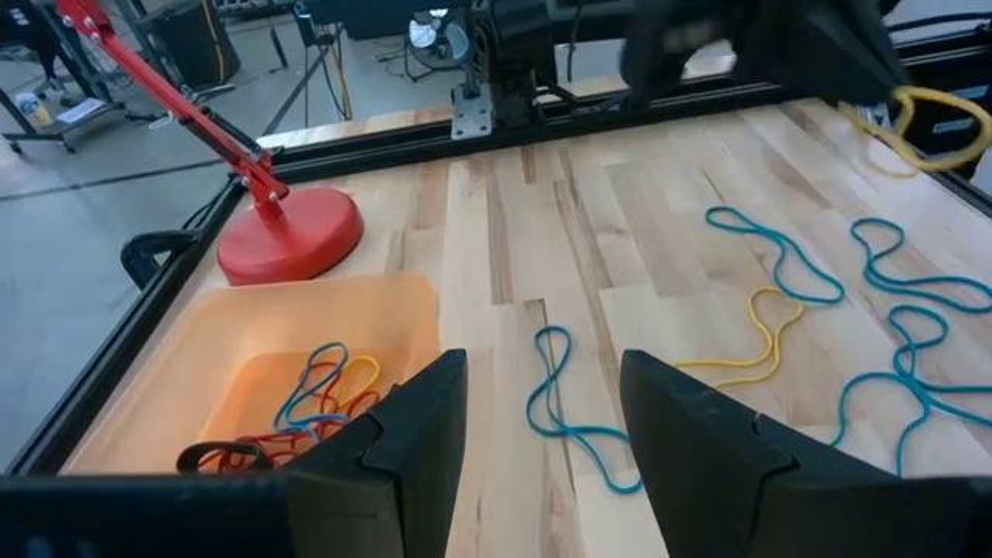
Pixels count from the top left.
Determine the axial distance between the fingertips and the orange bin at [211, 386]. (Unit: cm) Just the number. 24.1
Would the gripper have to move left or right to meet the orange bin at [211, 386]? left
